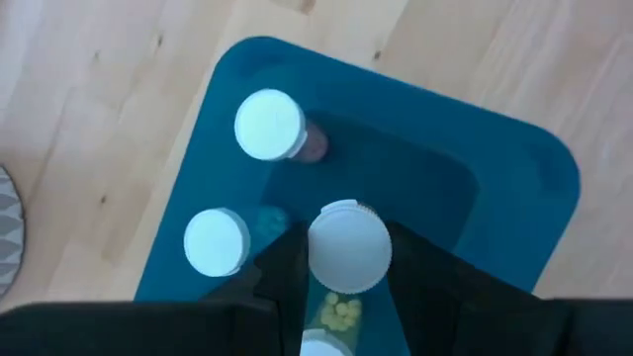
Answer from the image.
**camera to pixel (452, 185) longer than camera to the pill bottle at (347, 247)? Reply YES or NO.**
YES

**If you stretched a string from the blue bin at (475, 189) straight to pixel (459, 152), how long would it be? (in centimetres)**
Looks like 2.0 cm.

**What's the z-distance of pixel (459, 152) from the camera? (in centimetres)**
Roughly 16.0 cm.

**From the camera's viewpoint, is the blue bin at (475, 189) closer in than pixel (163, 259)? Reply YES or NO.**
NO

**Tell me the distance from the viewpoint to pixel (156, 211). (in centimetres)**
20.3 cm from the camera.

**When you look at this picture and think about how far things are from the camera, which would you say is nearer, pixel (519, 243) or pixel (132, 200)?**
Pixel (519, 243), by the look of it.

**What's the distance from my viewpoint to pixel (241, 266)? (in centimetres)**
Its depth is about 12.5 cm.

